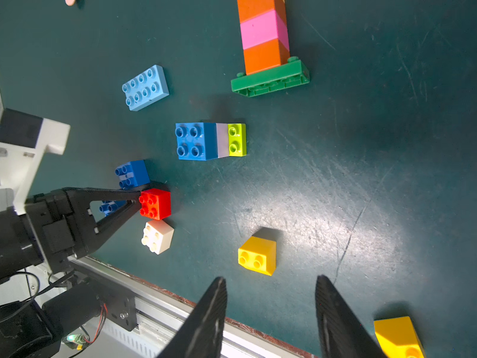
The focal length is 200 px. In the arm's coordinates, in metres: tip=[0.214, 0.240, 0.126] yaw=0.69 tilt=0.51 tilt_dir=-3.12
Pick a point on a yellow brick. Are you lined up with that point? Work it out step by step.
Yellow brick: pixel (258, 251)
Going straight down, the gripper lands at: (313, 213)
Offset right in the image ≈ -0.048 m
Offset up in the image ≈ -0.037 m
Image right, in the arm's axes = (cos(yaw), sin(yaw)) = (cos(0.69), sin(0.69)) = (0.771, 0.637)
Image up, in the arm's axes = (-sin(yaw), cos(yaw)) = (-0.637, 0.771)
Move = offset right * image right + offset up * image up = -0.048 * (0.771, 0.637) + (-0.037) * (-0.637, 0.771) = (-0.013, -0.059) m
Goal = tip + move = (0.214, 0.240) + (-0.013, -0.059) = (0.201, 0.181) m
Distance to move = sqrt((-0.013)^2 + (-0.059)^2) = 0.060 m
Lined up (within 0.02 m)? 0.060 >= 0.02, so no
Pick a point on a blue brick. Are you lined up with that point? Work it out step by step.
Blue brick: pixel (145, 88)
Going straight down, the gripper lands at: (313, 213)
Offset right in the image ≈ -0.204 m
Offset up in the image ≈ 0.124 m
Image right, in the arm's axes = (cos(yaw), sin(yaw)) = (cos(0.69), sin(0.69)) = (0.771, 0.637)
Image up, in the arm's axes = (-sin(yaw), cos(yaw)) = (-0.637, 0.771)
Move = offset right * image right + offset up * image up = -0.204 * (0.771, 0.637) + 0.124 * (-0.637, 0.771) = (-0.236, -0.034) m
Goal = tip + move = (0.214, 0.240) + (-0.236, -0.034) = (-0.022, 0.206) m
Distance to move = sqrt((-0.236)^2 + (-0.034)^2) = 0.238 m
Lined up (within 0.02 m)? 0.238 >= 0.02, so no
